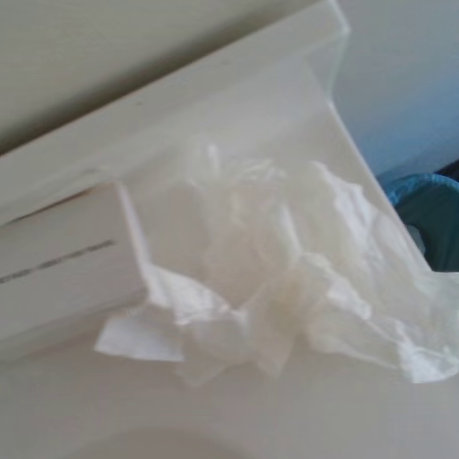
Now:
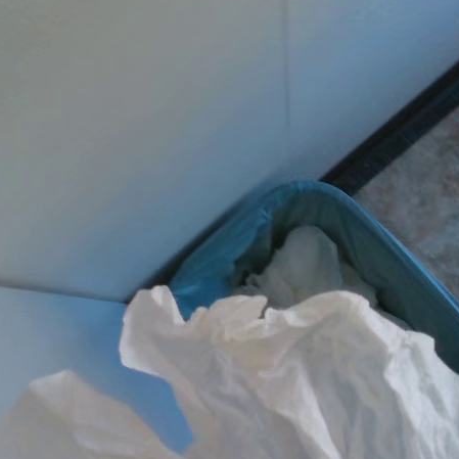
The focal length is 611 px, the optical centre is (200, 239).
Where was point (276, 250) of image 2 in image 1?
hidden
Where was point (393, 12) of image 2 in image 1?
out of view
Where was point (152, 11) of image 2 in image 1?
out of view
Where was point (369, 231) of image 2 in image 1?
out of view
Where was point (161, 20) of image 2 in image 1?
out of view
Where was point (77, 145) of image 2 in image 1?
[409, 51]
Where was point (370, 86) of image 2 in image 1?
out of view
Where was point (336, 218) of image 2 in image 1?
[448, 218]
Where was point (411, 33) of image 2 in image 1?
out of view
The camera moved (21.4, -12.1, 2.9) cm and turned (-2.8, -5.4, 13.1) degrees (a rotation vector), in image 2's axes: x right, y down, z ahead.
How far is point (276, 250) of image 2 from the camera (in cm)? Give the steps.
Same point in image 1: hidden, so can't triangulate
Estimated depth ~ 85.4 cm
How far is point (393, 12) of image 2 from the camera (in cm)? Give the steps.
Same point in image 1: out of view, so can't triangulate
Estimated depth ~ 56.0 cm
